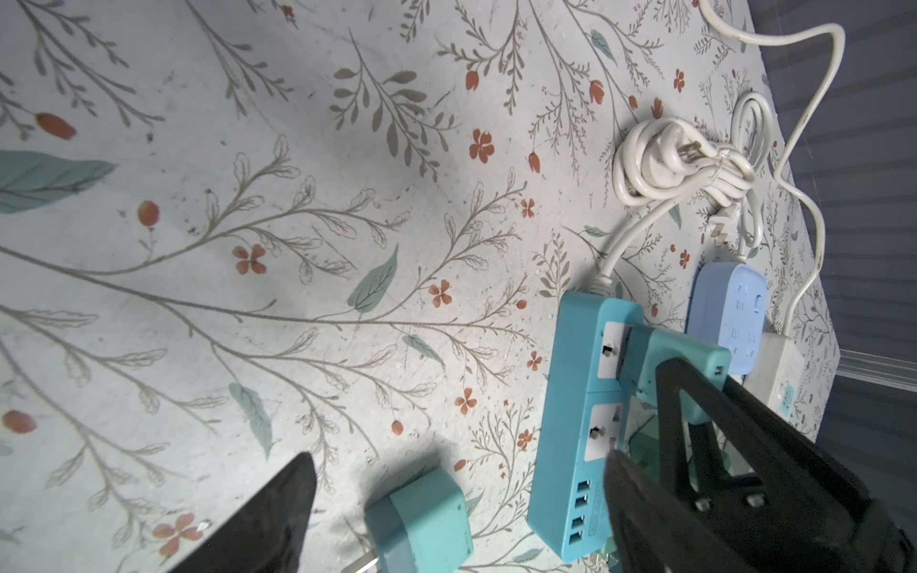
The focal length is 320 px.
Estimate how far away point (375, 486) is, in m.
0.166
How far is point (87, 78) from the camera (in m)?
0.103
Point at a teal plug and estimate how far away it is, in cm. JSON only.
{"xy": [418, 526], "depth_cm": 15.1}
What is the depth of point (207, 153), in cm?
11.9
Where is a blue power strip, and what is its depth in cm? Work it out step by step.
Location: (584, 419)
Opposite edges: (541, 422), (624, 435)
Span in pixels = √((624 − 541)² + (435 − 422)²) = 84 px
True span ≈ 5.5 cm
Depth = focal length × true span ÷ span in pixels = 320 × 5.5 ÷ 84 = 21.0 cm
